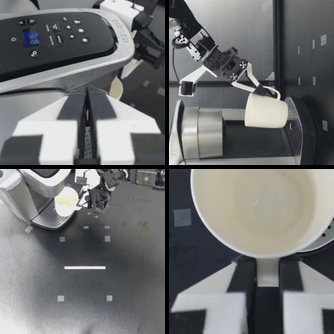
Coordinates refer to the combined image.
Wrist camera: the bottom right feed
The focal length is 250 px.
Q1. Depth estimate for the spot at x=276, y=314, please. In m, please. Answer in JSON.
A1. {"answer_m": 0.26}

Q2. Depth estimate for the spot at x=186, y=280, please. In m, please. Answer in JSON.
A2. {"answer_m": 0.27}

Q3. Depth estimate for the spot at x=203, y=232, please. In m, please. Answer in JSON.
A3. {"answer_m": 0.28}

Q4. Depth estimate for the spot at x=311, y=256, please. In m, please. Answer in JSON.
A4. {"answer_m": 0.26}

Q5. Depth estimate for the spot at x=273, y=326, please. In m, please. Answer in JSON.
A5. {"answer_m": 0.25}

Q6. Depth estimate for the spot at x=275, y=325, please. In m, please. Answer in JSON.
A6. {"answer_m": 0.25}

